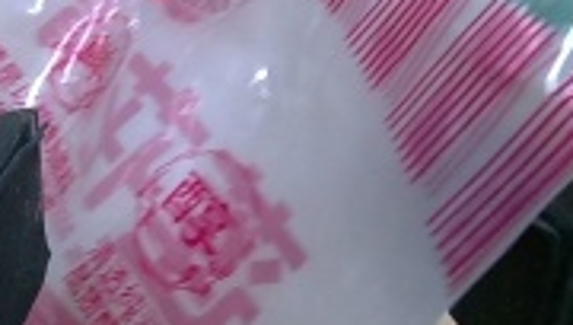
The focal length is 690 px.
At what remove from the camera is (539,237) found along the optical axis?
0.264 feet

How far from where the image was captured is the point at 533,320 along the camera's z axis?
0.082 metres

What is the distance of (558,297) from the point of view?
0.078 metres

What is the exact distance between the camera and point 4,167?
0.084m

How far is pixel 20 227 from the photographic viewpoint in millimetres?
87

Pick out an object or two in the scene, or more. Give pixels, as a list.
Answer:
- bag [230, 132]
